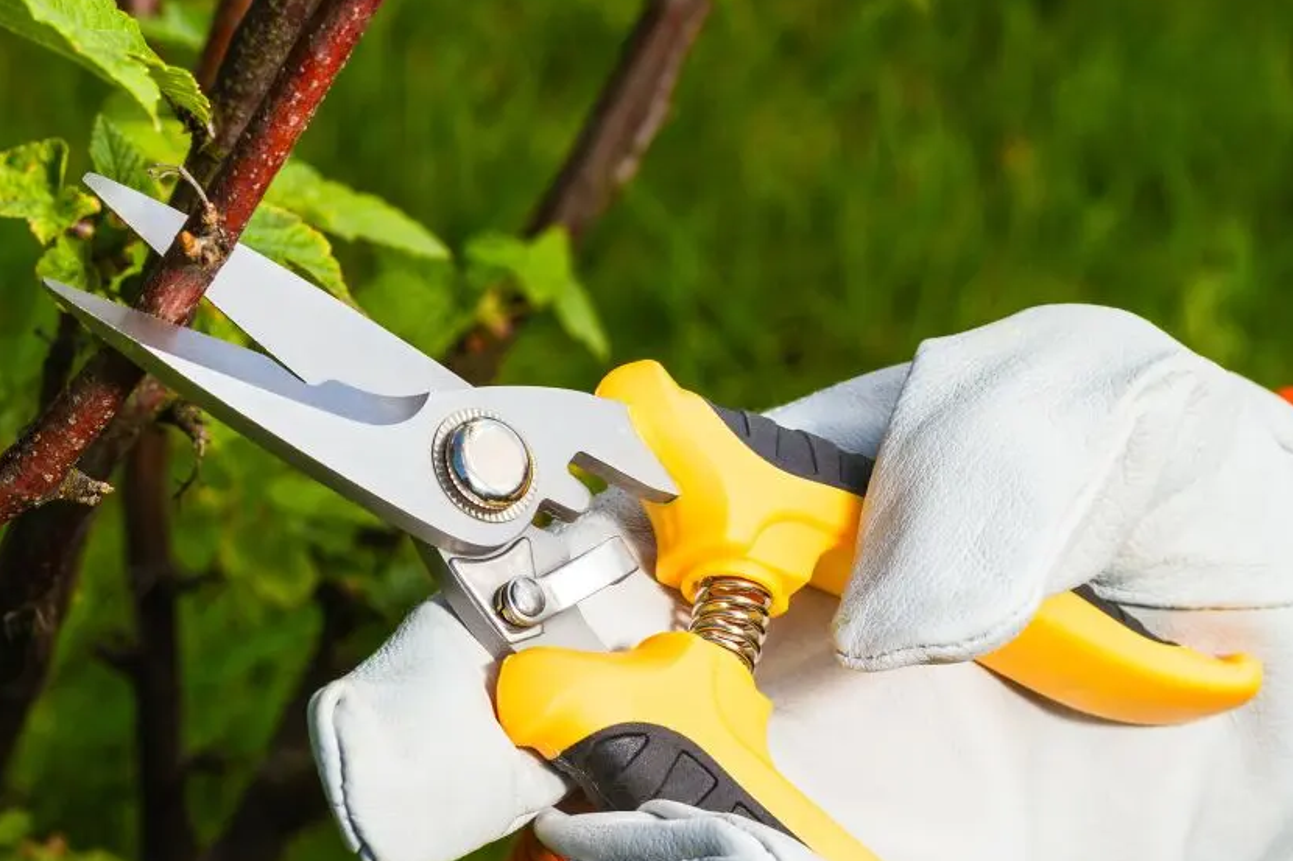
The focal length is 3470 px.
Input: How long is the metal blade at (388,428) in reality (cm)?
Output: About 9.5 centimetres.
